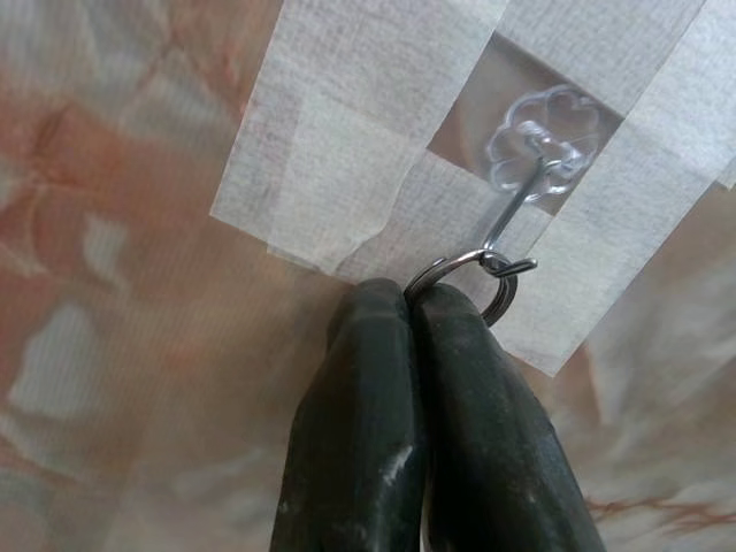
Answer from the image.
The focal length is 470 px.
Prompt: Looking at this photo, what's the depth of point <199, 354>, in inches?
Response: Around 4.2 inches

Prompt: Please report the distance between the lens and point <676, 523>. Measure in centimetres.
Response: Around 19.9 centimetres

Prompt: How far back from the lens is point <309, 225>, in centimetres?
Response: Around 9.5 centimetres

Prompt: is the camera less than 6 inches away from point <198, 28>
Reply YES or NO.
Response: YES

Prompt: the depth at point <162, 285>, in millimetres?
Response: Around 96 millimetres

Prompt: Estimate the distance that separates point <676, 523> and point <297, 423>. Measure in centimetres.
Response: Around 21.3 centimetres

